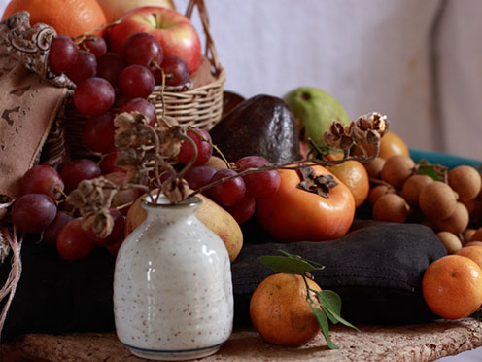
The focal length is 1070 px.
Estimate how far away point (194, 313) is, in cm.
67.0
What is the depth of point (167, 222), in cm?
66.9
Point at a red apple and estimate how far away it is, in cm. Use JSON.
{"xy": [161, 30], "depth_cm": 87.7}
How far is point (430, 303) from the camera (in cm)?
75.8
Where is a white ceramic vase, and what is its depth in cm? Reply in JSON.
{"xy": [173, 286], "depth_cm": 66.3}
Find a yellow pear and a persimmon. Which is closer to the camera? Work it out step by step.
Yellow pear: pixel (205, 217), depth ≈ 73.0 cm
Persimmon: pixel (306, 209), depth ≈ 80.6 cm
Depths: 73.0 < 80.6
Closer to the camera: yellow pear
